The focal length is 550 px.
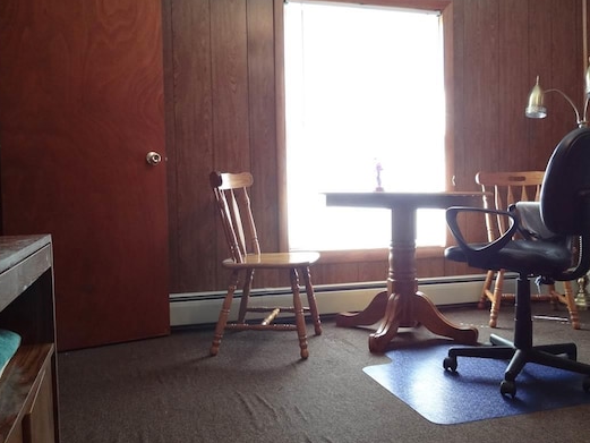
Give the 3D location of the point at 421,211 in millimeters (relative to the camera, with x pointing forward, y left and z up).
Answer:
(3544, -818, 66)

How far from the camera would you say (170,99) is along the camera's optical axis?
10.0 feet

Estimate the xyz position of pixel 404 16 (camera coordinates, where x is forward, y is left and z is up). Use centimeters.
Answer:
(345, -69, 129)

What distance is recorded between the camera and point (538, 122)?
369cm

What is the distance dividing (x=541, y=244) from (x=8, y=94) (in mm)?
2454

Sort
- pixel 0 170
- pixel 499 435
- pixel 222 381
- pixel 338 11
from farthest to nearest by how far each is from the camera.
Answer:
pixel 338 11
pixel 0 170
pixel 222 381
pixel 499 435

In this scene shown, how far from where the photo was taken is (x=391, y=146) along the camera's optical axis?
136 inches

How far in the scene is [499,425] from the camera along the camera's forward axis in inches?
67.3

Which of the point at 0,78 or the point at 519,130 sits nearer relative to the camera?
the point at 0,78

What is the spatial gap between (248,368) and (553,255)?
128cm

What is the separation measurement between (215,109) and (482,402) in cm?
207

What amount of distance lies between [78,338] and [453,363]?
1.75 metres

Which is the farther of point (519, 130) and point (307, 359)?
point (519, 130)

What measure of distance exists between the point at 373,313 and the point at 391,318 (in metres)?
0.31

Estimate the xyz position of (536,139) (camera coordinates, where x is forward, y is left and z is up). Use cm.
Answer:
(369, -163, 55)

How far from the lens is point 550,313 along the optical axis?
3.28m

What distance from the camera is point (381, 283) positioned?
3.41 m

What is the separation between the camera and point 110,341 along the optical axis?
277cm

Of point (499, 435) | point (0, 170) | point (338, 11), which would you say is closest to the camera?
point (499, 435)

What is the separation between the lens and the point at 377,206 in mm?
2609

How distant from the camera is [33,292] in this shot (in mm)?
1356

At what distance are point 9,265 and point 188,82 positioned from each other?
2.32 m

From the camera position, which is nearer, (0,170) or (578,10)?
(0,170)
